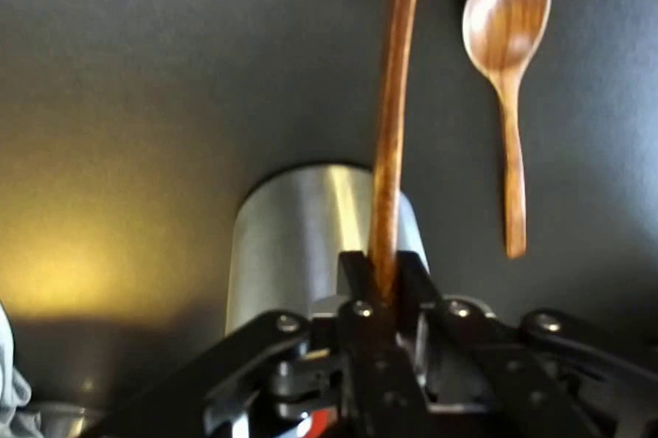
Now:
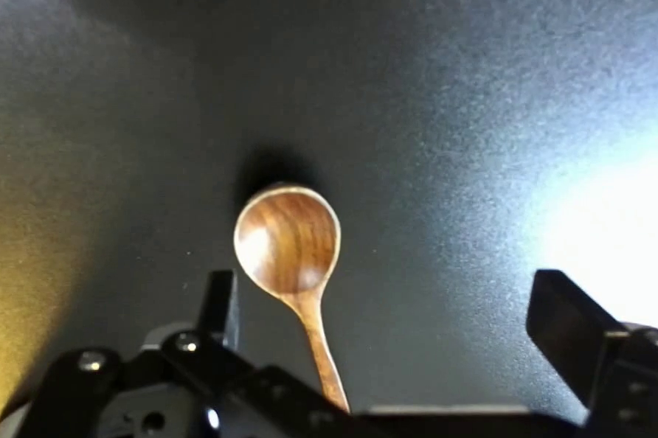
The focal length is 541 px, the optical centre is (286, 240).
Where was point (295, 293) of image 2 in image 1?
[501, 70]
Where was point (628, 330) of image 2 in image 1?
on the gripper
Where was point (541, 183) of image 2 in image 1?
out of view
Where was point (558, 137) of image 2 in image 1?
out of view
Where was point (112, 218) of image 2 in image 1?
out of view
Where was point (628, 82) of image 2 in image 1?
out of view
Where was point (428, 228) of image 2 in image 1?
[623, 9]
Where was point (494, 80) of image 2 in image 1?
out of view
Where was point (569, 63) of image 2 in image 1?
out of view
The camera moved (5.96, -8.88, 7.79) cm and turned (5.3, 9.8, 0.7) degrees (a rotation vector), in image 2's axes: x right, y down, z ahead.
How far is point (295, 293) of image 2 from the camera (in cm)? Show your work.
In image 1: (501, 70)
Lens distortion: small
Without the rotation = (501, 70) rotated by (-5.3, -9.8, -0.7) degrees = (394, 129)
Parallax in y = 129 - 293 = -164 px
Pixels from centre = 129 - 240 = -111 px
Depth = (focal length * move down - pixels from centre * move ahead) / parallax = (541 * (-8.88) - (-111) * 7.79) / (-164) = (-4804.08 - (-864.69)) / (-164) = -3939.39 / (-164) = 24.0 cm
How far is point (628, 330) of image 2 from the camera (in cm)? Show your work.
In image 1: it moves with the camera, so can't triangulate
Depth ≈ 12.5 cm
